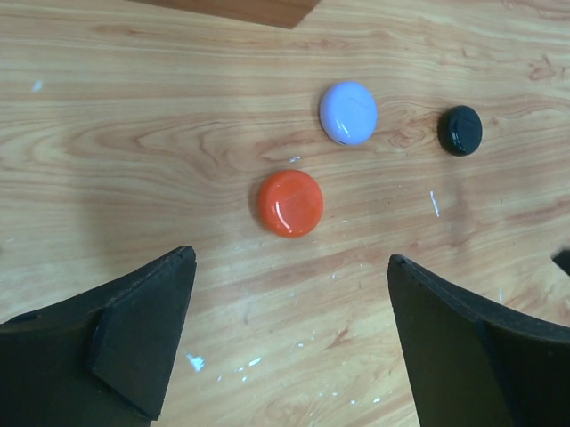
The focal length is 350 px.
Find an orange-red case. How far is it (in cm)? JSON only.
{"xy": [290, 203], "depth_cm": 24.2}
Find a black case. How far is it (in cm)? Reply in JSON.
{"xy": [460, 130], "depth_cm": 32.7}
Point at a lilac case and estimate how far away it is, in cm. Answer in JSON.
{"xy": [348, 112], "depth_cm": 26.5}
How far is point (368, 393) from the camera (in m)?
0.295
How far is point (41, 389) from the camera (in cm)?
6.2
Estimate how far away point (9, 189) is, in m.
0.186
